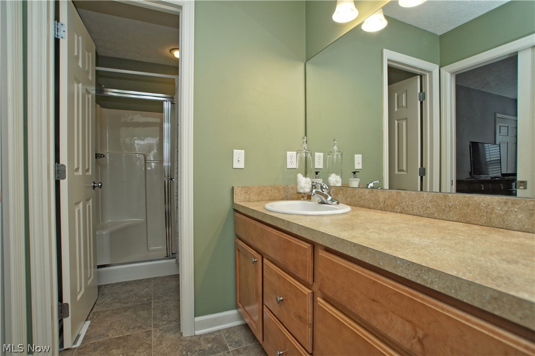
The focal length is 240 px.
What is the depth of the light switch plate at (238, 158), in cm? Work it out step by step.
Endpoints: (238, 149), (238, 168)
Actual size ≈ 12.2 cm
Size in the image = 168 - 149 = 19 px
Depth = focal length * actual size / size in the image = 240 * 12.2 / 19 = 154.1 cm
